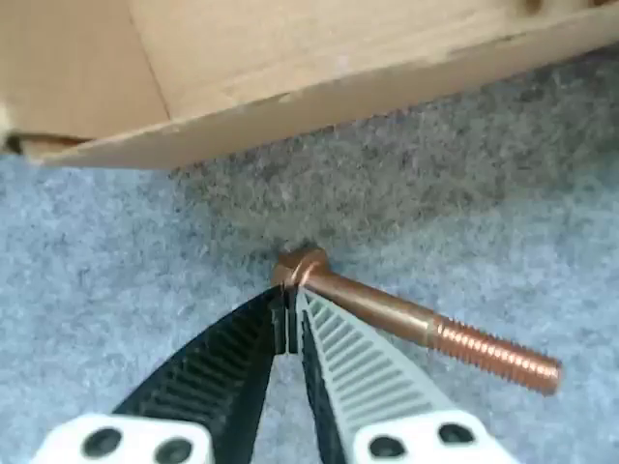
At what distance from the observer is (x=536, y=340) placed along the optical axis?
0.416ft

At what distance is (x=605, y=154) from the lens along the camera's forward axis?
118 mm

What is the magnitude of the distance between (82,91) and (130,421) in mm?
60

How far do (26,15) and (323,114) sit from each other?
0.181 feet

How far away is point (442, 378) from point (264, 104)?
101mm

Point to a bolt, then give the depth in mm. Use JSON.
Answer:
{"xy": [387, 311], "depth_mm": 111}

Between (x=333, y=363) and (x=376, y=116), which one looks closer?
(x=333, y=363)

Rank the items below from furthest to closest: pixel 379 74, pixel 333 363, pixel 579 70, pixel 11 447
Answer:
1. pixel 11 447
2. pixel 579 70
3. pixel 333 363
4. pixel 379 74

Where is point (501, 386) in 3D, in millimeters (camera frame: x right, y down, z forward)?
(57, 46, 130)

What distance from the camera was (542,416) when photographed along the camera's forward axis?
0.130 metres

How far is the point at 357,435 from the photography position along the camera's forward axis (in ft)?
0.242

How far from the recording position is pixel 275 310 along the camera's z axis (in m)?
0.115

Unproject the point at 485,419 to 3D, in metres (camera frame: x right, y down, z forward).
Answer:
(0.053, 0.056, 0.131)

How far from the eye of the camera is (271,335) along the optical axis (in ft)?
0.371

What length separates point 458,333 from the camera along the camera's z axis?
0.105 metres

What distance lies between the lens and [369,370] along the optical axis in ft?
0.303

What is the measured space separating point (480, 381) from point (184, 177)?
0.106 m

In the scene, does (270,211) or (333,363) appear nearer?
(333,363)
